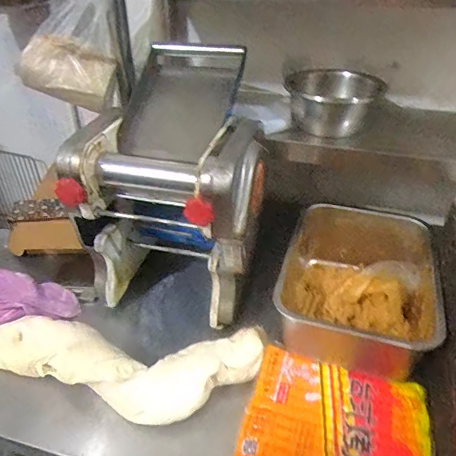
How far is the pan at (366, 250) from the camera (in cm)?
79.4
